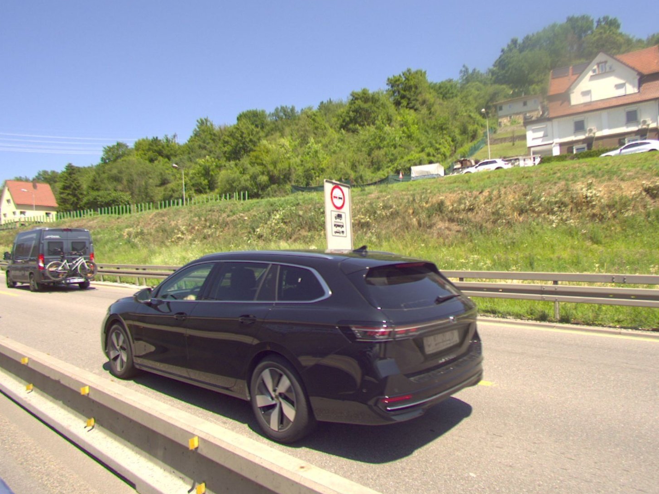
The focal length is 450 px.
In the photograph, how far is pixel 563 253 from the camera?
21.8 meters

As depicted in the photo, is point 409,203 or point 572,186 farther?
point 409,203

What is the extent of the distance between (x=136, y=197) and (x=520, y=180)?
6848cm

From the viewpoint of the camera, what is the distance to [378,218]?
3143 centimetres

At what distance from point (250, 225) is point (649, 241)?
1061 inches

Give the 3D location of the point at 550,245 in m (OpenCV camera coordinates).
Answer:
(11.17, -0.05, 22.62)

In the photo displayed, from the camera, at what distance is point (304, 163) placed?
63.8 meters

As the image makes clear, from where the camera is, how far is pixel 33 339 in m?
7.96

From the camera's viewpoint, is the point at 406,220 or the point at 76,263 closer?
the point at 76,263

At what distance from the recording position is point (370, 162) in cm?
6487

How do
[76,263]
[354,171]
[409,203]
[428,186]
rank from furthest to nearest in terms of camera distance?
[354,171]
[428,186]
[409,203]
[76,263]

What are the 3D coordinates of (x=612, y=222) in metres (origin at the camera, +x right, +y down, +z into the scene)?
(14.16, -1.18, 22.36)

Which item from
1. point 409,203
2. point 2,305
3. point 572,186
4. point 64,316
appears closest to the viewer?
point 64,316

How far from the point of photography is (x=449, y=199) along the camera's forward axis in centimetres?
3048

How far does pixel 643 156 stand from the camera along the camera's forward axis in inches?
1129

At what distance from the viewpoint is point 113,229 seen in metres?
52.5

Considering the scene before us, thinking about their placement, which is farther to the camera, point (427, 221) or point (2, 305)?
point (427, 221)

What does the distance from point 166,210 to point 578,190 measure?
46820 mm

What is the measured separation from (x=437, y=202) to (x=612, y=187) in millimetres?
9960

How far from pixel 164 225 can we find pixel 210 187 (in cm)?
2758

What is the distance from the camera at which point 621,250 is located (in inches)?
797

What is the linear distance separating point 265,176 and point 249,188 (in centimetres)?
276

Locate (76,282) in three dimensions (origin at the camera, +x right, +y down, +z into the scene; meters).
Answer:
(-9.31, 1.29, 16.82)
